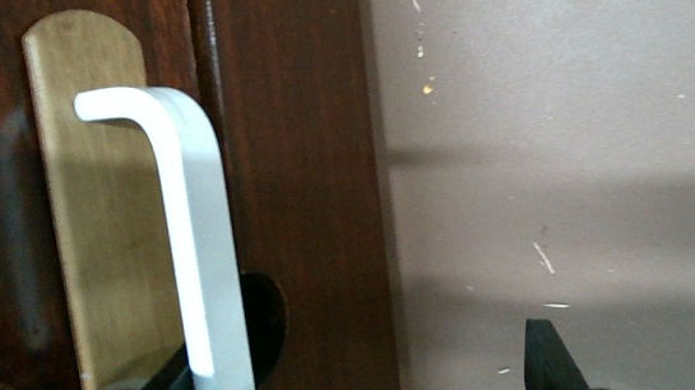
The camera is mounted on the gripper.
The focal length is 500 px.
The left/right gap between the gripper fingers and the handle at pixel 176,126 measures 4.7 centimeters left.
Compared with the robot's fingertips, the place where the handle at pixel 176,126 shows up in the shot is higher.
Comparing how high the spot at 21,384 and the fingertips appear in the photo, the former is lower.
